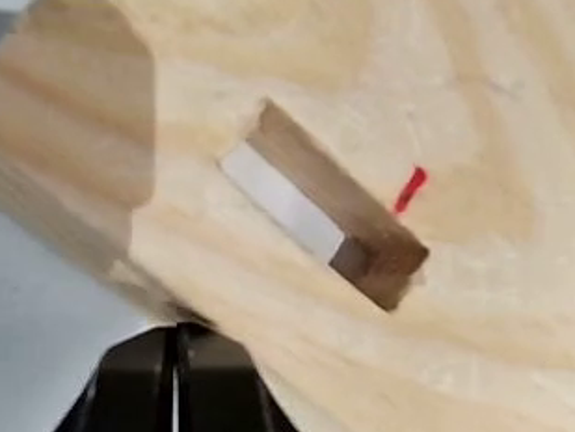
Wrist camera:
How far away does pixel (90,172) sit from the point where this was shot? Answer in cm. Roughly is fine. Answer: 9
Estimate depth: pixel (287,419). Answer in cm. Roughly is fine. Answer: 7
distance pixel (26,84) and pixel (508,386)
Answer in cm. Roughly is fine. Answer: 11
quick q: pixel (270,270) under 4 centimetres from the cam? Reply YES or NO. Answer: NO.
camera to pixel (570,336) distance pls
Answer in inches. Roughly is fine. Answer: 5
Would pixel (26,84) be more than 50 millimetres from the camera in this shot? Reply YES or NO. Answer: YES.
